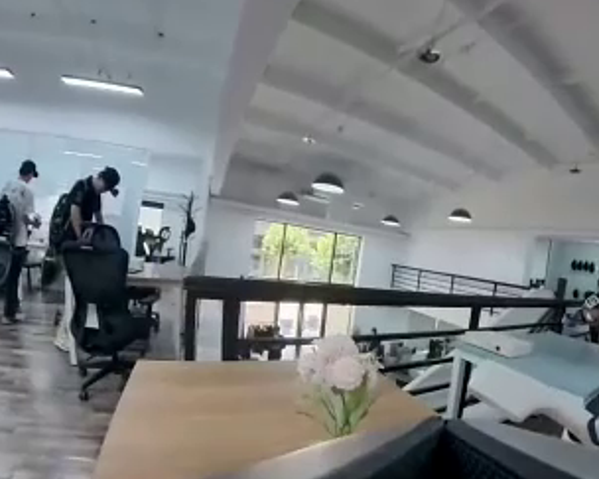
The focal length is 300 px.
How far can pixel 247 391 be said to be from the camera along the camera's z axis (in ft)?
2.769

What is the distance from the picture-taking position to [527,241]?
4413 mm

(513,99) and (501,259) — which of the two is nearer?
(513,99)

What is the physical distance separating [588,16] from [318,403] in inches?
137.10

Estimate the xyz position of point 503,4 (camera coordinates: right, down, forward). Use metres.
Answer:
(1.587, -2.299, 1.970)

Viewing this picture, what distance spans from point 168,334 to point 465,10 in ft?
13.274

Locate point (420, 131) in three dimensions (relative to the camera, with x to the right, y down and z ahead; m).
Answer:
(2.053, -2.049, 5.040)

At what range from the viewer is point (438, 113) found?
4.336 meters

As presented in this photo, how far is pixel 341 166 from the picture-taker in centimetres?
682.1

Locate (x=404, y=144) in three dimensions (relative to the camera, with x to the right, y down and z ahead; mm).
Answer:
(1918, -1897, 5505)

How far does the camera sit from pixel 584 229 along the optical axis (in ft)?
11.645

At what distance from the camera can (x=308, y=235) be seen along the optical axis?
22.239 ft

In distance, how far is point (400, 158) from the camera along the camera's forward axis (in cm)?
614.7

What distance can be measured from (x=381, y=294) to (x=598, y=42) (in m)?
3.279

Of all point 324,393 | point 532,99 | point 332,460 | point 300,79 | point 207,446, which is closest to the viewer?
point 332,460

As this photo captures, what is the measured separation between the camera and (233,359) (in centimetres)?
117.8

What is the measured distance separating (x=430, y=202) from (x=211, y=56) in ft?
16.836

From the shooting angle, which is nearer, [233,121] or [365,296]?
[365,296]

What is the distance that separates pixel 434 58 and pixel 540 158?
388.2 centimetres

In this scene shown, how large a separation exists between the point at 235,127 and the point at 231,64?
1.158 metres

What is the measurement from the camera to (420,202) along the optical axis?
6.472m

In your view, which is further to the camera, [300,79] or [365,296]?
[300,79]

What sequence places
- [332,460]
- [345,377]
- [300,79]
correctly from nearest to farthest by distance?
[332,460] → [345,377] → [300,79]
